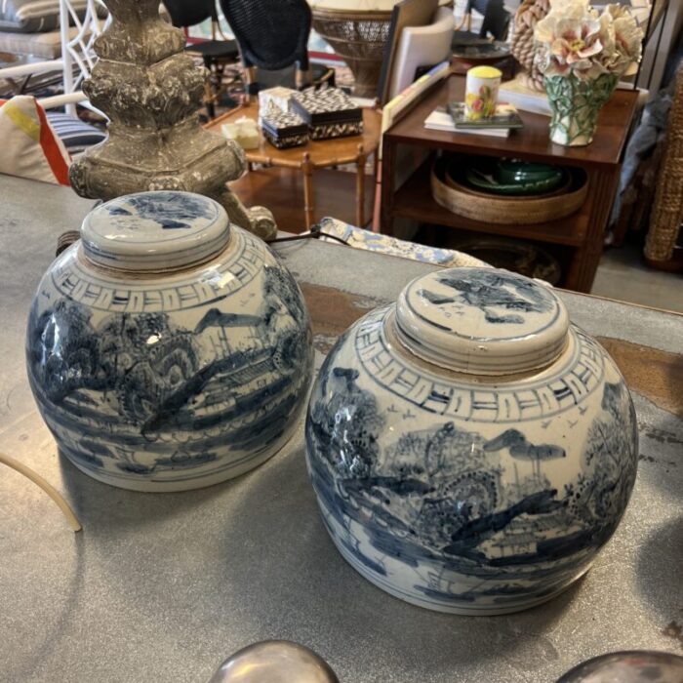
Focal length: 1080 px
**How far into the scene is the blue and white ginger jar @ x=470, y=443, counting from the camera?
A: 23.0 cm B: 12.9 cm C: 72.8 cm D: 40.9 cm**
C

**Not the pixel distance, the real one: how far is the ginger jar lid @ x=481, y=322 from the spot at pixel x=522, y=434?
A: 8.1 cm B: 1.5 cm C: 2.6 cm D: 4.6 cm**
A

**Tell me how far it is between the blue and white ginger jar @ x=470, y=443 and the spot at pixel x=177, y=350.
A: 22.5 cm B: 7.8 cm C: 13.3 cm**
A

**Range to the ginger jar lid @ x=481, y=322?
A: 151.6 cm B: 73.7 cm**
B

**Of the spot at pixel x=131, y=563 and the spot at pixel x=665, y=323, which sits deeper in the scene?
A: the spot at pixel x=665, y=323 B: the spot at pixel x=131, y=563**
A

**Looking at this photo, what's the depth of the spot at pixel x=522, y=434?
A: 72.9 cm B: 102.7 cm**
A

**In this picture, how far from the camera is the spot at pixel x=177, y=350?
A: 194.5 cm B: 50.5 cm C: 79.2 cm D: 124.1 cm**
C

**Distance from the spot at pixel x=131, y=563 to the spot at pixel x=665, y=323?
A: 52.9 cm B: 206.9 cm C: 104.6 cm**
A

